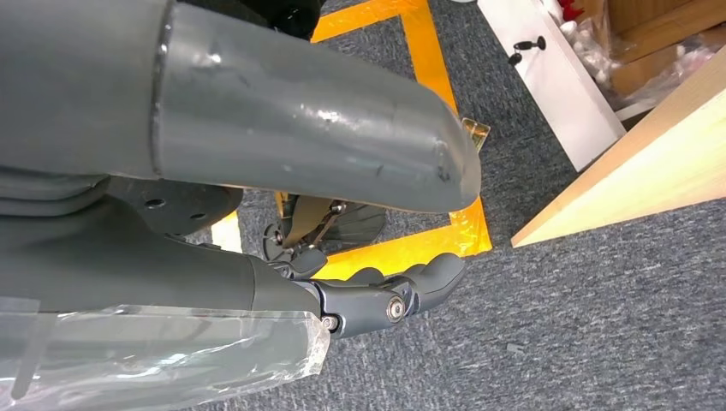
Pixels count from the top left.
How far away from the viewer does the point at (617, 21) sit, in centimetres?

Around 57.0 cm.

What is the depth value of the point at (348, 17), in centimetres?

83.7 cm from the camera.

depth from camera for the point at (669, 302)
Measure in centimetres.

Roughly 59.0 cm.

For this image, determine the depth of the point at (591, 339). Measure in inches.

It's 23.7 in away.

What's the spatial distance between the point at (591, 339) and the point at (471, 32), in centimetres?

Close to 62.6 cm.

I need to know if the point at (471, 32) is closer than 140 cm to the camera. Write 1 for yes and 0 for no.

1

